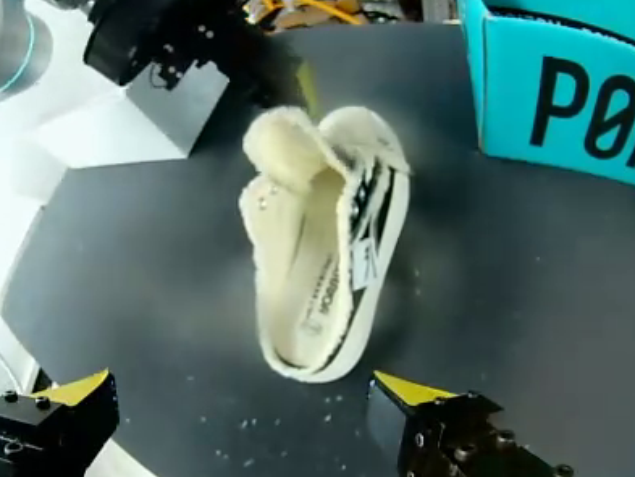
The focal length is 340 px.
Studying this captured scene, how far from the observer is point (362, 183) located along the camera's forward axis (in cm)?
24.6

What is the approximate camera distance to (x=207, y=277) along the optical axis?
34.8cm

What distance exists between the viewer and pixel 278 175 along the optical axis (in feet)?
0.857

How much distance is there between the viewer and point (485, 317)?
25.0 centimetres

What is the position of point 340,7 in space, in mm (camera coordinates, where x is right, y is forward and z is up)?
(223, 1798, 1441)

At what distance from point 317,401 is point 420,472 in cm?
20.9

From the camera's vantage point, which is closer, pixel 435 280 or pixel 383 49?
pixel 435 280

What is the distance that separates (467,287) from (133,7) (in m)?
0.301

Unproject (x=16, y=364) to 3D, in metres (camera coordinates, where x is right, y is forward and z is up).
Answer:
(-1.456, 1.113, -0.628)

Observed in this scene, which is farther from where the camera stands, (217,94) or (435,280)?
(217,94)

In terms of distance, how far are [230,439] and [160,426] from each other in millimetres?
84

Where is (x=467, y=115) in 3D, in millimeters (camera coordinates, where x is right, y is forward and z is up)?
(175, 344, 137)

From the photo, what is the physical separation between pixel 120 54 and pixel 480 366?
1.036 feet

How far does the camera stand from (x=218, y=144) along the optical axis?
44.5cm

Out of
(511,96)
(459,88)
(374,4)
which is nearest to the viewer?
(511,96)

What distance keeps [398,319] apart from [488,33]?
0.777 feet

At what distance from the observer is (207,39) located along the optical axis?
0.196 m

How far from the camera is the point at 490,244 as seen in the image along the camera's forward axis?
27.6 centimetres

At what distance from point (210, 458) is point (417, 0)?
1.876 m

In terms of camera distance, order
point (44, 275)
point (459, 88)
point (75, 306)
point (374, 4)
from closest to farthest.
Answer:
point (459, 88), point (75, 306), point (44, 275), point (374, 4)

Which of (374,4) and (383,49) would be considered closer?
(383,49)

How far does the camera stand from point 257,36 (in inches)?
8.11

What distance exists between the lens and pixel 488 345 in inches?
9.43
